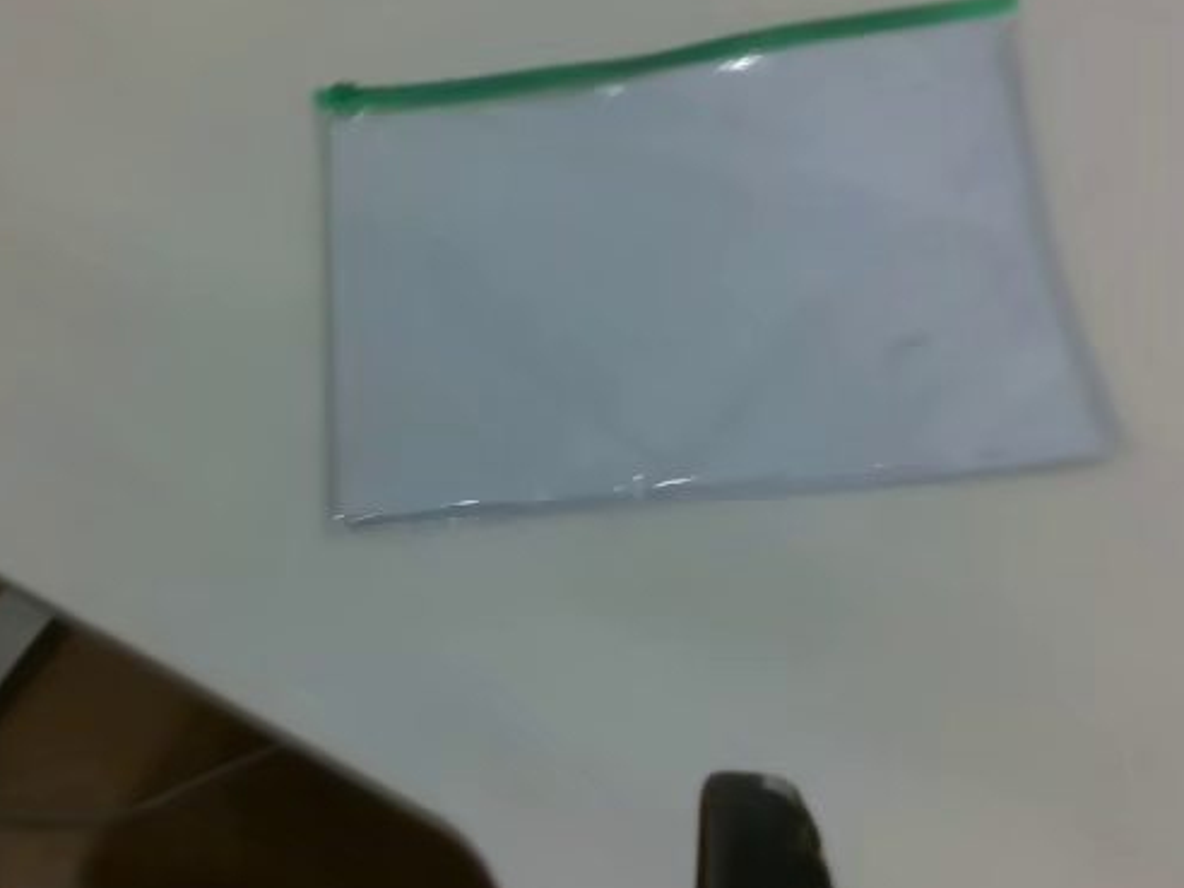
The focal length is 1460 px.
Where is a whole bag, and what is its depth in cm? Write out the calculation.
Location: (694, 273)
Endpoints: (325, 327), (1045, 227)
Size in the image = sqrt((1045 - 325)^2 + (327 - 227)^2) = 727 px
Physical size ≈ 29.6 cm
Depth = focal length * physical size / size in the image = 1460 * 29.6 / 727 = 59.4 cm
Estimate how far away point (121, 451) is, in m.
0.585
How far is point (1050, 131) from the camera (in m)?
0.622
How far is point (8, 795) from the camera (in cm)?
135.1
